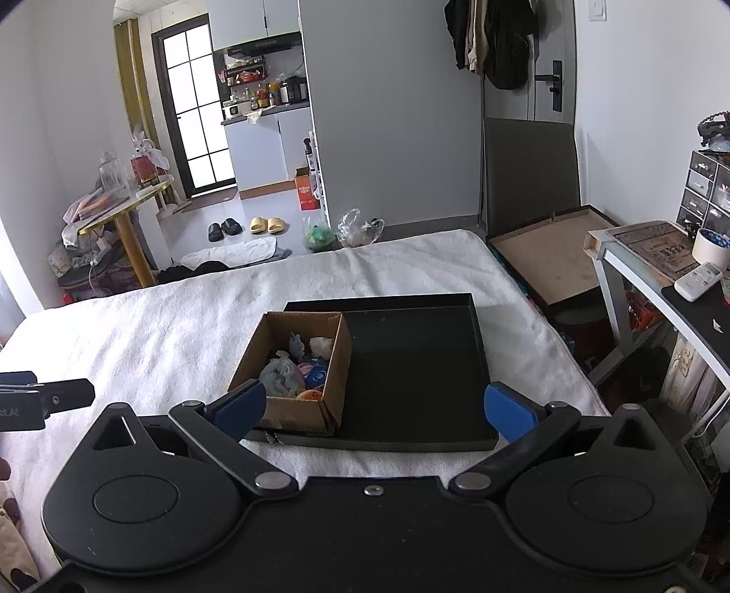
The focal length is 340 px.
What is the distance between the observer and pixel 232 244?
2.027 m

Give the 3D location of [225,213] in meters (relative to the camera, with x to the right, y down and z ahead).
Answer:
(-1.200, -0.701, 2.500)

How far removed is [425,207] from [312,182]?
0.843 metres

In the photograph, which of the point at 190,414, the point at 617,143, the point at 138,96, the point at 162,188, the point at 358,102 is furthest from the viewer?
the point at 138,96

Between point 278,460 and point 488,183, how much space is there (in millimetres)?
875

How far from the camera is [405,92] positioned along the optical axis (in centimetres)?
143.7

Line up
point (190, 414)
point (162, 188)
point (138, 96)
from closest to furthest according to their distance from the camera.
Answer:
point (190, 414)
point (162, 188)
point (138, 96)

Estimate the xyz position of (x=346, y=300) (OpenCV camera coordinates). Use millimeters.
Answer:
(-57, 0, 697)

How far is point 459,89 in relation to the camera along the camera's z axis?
4.753ft

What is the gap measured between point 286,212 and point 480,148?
1.388 meters

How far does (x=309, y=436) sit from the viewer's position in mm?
440

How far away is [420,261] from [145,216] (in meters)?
1.669

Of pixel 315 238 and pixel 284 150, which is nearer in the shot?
pixel 315 238

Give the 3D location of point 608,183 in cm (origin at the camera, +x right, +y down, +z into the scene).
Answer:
(73.2, -36.5, 83.2)

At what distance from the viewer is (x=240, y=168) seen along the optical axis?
2.583m

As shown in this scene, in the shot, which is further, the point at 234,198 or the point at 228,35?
the point at 234,198

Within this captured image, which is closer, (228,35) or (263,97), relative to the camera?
(228,35)

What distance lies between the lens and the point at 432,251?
2.844ft

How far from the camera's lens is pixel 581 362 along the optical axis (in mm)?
786

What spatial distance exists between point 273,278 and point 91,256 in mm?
1186

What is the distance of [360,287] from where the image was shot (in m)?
0.783

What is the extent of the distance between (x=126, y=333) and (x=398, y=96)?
1.518 meters

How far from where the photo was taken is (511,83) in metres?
1.110
